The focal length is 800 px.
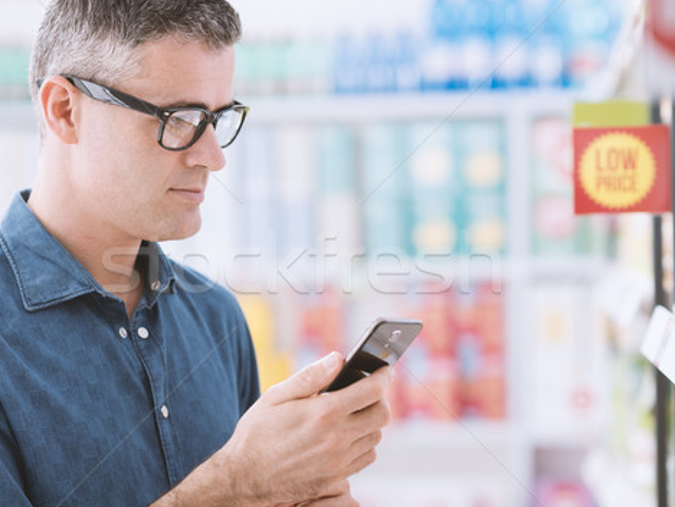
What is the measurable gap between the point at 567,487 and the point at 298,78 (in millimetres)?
2141

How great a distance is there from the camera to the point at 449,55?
11.3 ft

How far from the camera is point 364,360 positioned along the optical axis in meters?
1.20

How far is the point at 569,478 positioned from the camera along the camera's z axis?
370 cm

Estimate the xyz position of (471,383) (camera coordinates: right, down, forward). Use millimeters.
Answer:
(579, 565, 3484)

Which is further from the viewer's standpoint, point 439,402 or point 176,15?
point 439,402

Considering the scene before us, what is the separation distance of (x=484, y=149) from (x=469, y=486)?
1473mm

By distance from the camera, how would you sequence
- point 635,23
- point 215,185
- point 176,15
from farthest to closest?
point 215,185 > point 635,23 > point 176,15

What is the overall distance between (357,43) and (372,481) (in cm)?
193

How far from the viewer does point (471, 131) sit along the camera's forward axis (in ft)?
11.2

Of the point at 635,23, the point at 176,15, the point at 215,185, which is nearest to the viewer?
the point at 176,15

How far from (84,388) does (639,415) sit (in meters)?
1.66

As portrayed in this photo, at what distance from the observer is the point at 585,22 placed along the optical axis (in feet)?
11.3

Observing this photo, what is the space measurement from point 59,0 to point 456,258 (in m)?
2.26

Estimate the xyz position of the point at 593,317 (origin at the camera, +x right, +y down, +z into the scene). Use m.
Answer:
(1.11, 0.28, 3.50)

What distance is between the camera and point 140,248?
1.55 metres

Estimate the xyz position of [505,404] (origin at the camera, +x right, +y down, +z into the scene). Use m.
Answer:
(0.72, 0.65, 3.46)

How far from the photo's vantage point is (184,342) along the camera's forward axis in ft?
5.02

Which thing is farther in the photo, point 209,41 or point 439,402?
point 439,402

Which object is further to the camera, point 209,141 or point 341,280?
point 341,280

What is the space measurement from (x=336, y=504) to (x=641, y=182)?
0.82 m

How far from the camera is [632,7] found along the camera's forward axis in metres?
1.82

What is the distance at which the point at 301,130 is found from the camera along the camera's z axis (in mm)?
3439
